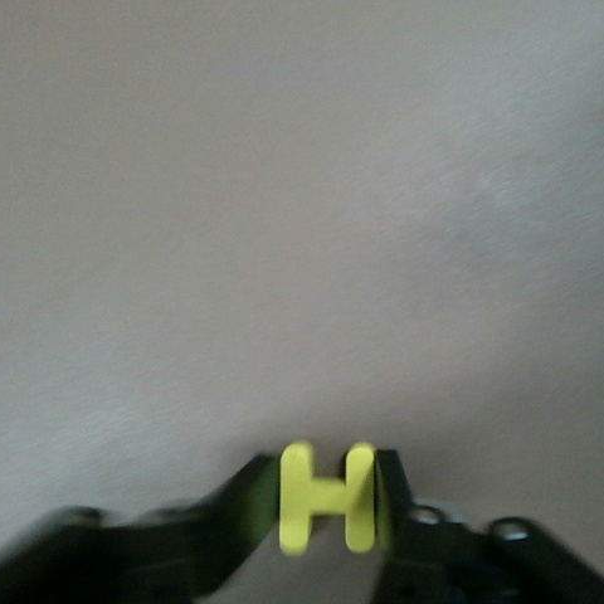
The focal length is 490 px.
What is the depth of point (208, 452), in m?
0.160
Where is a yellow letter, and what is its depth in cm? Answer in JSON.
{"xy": [307, 496], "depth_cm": 14.7}
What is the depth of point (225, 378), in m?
0.162
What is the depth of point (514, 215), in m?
0.162
